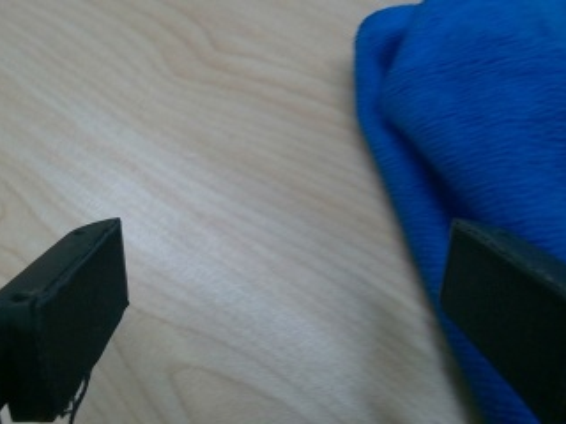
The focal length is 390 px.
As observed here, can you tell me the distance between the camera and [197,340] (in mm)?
114

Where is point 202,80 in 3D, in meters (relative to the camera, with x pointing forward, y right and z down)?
(0.170, -0.036, -0.059)

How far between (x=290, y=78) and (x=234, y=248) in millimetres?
88

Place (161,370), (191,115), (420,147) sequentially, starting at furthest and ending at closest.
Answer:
(191,115) → (420,147) → (161,370)

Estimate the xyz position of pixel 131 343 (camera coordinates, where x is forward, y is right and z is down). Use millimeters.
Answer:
(111, -45, 40)

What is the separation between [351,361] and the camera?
0.12m

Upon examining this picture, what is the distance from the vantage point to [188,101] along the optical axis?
16.3 centimetres

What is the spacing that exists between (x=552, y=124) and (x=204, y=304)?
12.0 centimetres

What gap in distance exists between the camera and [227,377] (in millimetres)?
109

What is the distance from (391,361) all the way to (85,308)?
3.43 inches

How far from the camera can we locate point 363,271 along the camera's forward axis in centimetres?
13.0

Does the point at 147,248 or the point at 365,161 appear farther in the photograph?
the point at 365,161

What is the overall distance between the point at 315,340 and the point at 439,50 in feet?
0.36

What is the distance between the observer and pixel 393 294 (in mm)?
127

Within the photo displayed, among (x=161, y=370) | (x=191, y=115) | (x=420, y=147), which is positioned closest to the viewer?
(x=161, y=370)

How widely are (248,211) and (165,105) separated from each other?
0.06 m

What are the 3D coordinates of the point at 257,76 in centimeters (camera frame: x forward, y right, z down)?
(17.4, -1.2, -6.2)

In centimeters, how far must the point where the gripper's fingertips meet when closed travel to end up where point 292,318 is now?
2.8

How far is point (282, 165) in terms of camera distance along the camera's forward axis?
0.15 metres

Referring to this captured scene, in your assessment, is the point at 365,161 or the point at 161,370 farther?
the point at 365,161

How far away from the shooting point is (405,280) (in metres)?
0.13

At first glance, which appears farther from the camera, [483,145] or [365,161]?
[365,161]

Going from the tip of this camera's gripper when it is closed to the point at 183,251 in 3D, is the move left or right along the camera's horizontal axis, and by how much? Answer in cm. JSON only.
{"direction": "left", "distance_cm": 3.3}

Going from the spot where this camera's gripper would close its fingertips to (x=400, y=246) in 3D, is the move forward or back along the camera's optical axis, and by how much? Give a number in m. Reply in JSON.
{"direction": "forward", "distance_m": 0.023}

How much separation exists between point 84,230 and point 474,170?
11.3cm

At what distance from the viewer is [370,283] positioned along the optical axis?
0.13 meters

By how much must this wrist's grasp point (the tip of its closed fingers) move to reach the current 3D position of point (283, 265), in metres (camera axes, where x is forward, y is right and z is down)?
(0.016, 0.001, 0.011)
